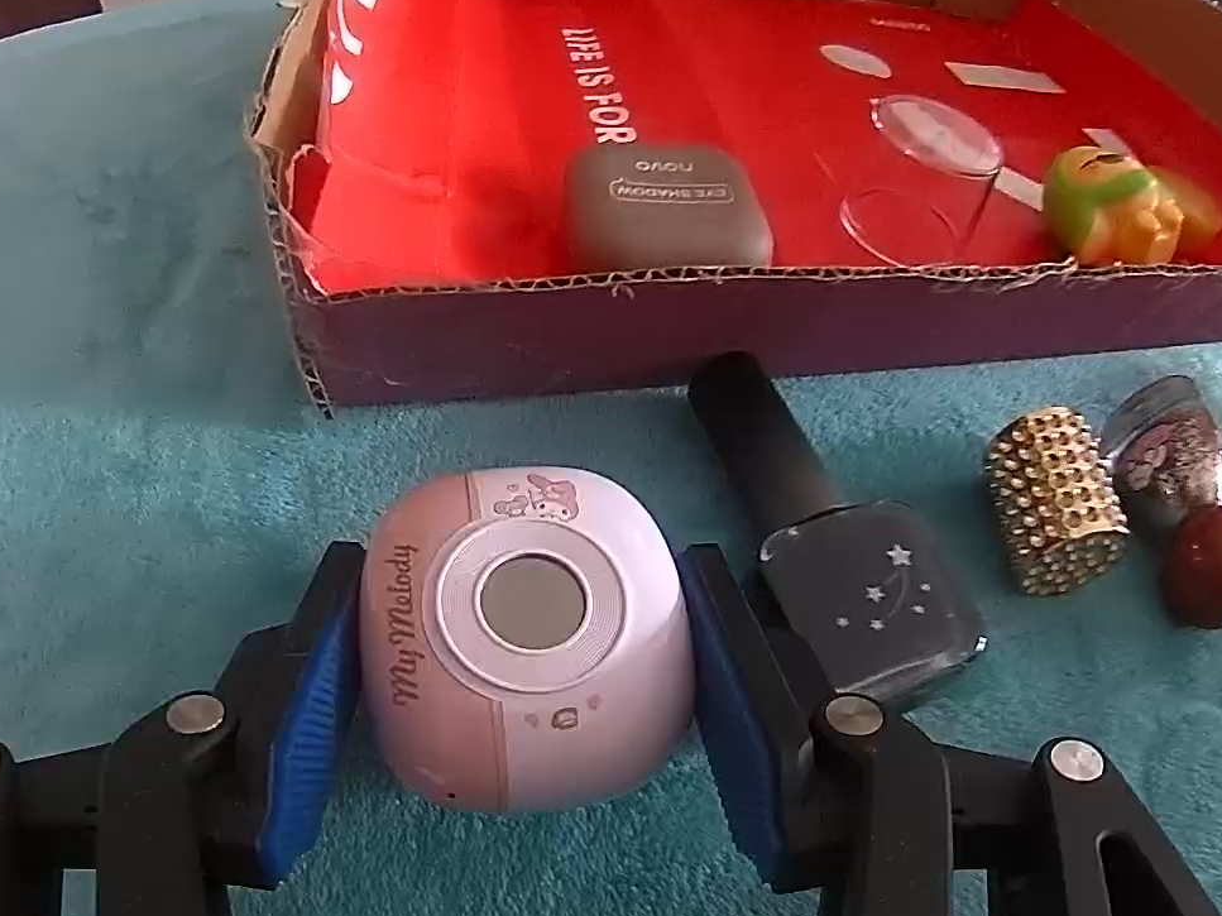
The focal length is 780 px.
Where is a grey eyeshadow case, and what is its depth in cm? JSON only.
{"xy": [672, 204], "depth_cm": 17.7}
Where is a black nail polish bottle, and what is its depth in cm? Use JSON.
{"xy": [853, 594], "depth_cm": 11.0}
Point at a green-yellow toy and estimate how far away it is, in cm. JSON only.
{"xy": [1107, 204], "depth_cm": 17.2}
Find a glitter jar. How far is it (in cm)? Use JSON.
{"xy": [1165, 450], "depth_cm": 12.4}
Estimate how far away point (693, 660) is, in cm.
9.8
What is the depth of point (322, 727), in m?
0.084
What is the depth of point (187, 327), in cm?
18.2
